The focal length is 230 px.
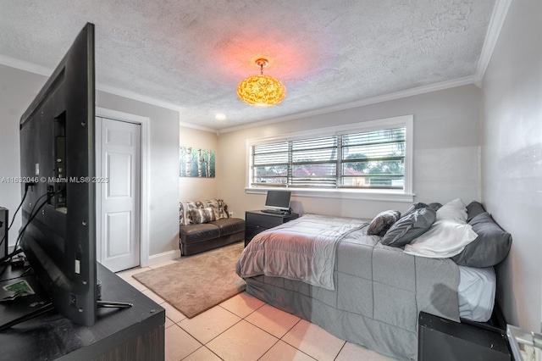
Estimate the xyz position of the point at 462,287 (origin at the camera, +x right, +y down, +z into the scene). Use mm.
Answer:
(1279, 715, 1539)

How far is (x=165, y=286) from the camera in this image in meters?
2.73

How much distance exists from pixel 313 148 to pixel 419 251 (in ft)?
8.55

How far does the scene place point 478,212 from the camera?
2.24m

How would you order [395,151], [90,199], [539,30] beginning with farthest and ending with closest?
[395,151]
[539,30]
[90,199]

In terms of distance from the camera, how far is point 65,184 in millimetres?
703

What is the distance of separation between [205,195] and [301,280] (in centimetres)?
344

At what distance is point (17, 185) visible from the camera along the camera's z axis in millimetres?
2305

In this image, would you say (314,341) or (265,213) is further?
(265,213)

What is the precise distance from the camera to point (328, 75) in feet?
8.61

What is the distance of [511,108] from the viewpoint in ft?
4.98

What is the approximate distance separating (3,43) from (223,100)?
84.6 inches

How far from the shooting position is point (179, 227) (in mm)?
3852

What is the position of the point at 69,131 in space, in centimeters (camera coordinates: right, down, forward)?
(-57, -14, 65)

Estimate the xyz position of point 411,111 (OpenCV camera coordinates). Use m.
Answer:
(1.87, -0.92, 3.07)

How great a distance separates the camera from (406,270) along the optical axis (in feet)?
5.58

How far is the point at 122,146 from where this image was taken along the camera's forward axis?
125 inches

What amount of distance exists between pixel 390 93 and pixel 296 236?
2.39 metres

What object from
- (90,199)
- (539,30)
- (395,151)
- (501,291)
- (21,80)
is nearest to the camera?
(90,199)

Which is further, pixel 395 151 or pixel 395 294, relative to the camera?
pixel 395 151

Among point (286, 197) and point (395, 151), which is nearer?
point (395, 151)

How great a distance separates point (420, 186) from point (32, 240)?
359cm

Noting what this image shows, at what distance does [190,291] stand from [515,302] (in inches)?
107
